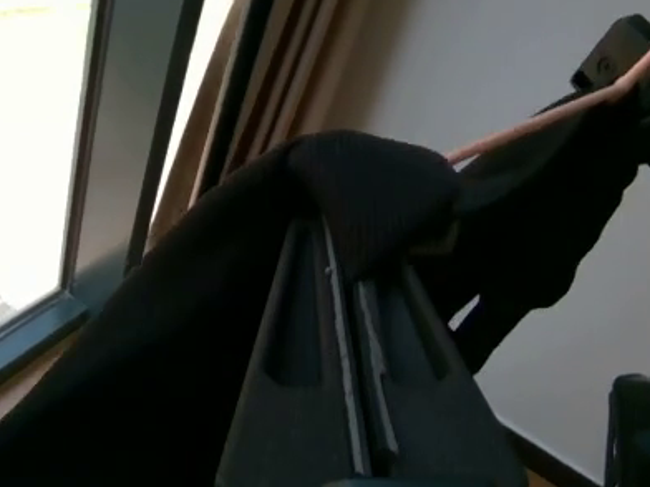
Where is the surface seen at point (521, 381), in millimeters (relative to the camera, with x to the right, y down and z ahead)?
(519, 369, 1437)

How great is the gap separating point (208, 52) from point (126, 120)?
0.756ft

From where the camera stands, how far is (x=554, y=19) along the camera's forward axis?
3.515 feet

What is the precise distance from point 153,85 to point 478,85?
0.694 m

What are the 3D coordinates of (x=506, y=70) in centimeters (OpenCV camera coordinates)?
(38.1, -36.5, 114.5)

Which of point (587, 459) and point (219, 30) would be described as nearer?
point (219, 30)

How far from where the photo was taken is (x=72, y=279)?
129.7 centimetres

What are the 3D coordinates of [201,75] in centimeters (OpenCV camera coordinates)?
(-25.1, -34.0, 107.0)

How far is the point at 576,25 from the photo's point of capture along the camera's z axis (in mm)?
1060

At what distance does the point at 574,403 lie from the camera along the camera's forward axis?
1.389 m

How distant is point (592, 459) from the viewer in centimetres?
141.9

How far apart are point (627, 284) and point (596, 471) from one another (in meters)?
0.550

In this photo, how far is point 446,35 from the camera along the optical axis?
1166 millimetres

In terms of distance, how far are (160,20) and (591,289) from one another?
1.078 meters

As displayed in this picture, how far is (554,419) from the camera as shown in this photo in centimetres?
143.4

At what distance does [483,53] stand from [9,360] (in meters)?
1.265

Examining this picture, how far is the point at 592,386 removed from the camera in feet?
4.432

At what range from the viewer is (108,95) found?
3.098 ft

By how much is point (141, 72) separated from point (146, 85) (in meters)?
0.023
